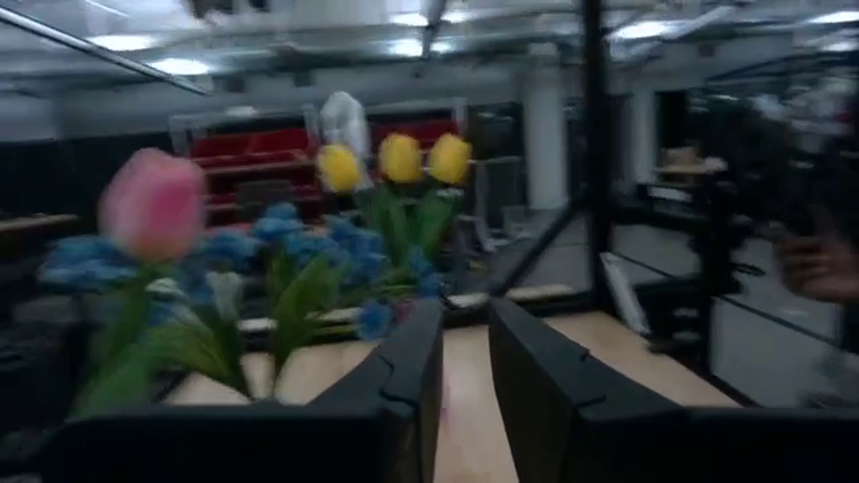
Before I do anything, I need to know how wide the yellow tulip @ 400,148 is. [centimetres] Answer in JSON.
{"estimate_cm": 4.2}
